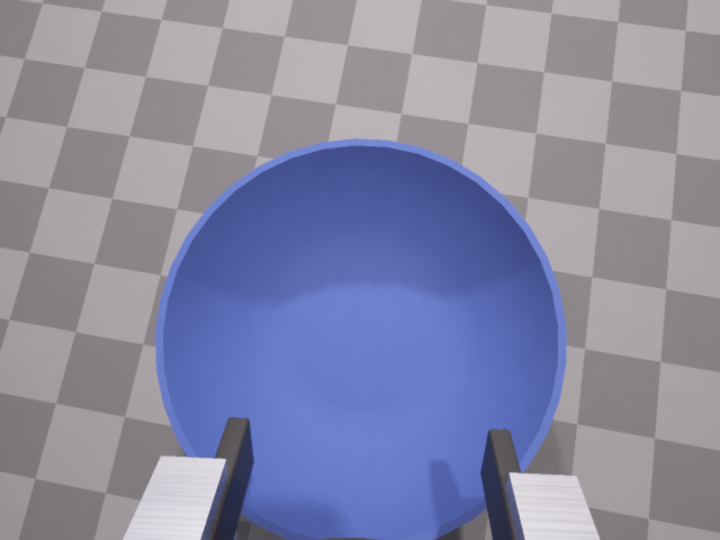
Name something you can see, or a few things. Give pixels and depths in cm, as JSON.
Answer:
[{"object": "bowl", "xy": [361, 338], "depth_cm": 24.6}]

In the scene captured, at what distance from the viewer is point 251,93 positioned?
276 millimetres

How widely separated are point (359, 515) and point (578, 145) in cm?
19.5

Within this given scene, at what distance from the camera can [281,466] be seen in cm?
22.1

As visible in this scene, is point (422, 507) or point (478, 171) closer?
point (422, 507)

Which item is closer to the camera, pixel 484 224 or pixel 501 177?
pixel 484 224

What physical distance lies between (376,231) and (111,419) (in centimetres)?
14.7

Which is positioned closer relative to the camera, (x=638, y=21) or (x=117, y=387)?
(x=117, y=387)

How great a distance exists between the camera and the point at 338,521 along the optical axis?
204 millimetres

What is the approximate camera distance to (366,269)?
0.252 m

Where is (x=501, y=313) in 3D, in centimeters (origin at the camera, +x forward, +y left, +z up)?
(23.0, -6.0, -1.8)

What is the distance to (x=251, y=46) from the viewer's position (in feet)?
0.924

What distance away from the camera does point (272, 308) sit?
249 mm

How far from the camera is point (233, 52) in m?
0.281

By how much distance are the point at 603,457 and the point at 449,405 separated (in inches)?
2.78

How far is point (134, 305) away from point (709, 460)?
0.870 feet

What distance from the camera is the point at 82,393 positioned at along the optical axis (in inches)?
9.88

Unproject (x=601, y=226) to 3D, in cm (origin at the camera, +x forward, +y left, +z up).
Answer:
(25.6, -11.3, 2.0)
